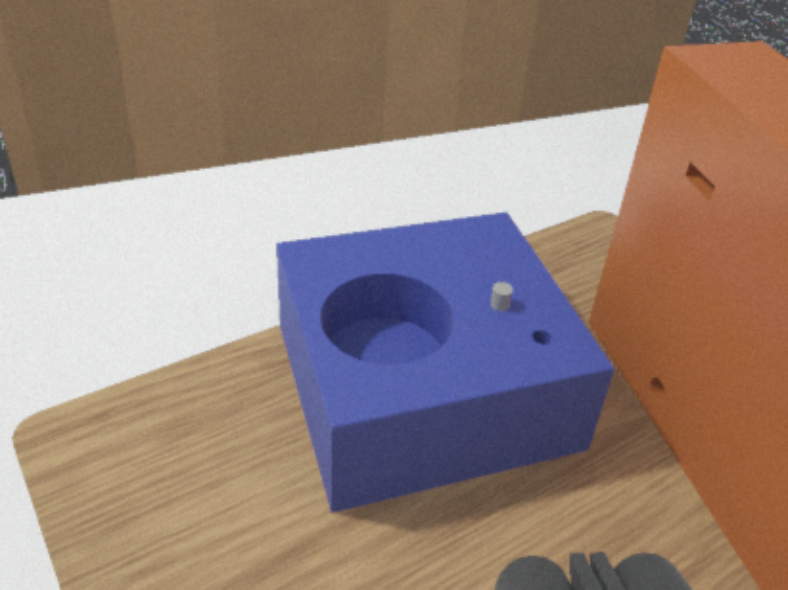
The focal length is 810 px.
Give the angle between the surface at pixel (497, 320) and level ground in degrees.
1
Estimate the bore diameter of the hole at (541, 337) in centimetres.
0.7
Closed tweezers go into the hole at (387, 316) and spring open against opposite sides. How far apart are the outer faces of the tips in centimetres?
4.8
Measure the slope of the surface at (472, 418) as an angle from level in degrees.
90
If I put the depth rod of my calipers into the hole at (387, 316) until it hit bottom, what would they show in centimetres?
2.4
